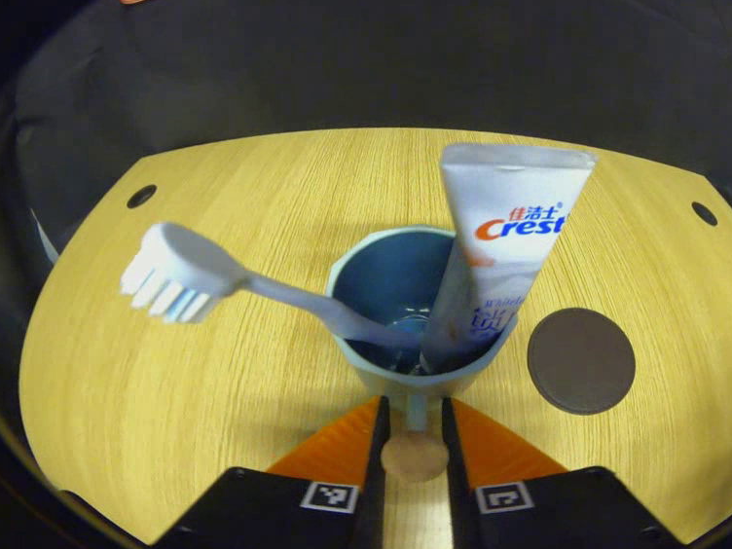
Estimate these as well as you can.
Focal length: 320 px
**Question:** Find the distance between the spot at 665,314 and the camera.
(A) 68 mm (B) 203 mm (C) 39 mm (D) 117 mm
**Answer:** (B)

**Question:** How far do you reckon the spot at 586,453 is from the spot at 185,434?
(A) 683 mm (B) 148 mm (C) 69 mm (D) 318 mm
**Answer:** (D)

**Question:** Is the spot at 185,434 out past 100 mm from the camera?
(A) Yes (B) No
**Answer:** (A)

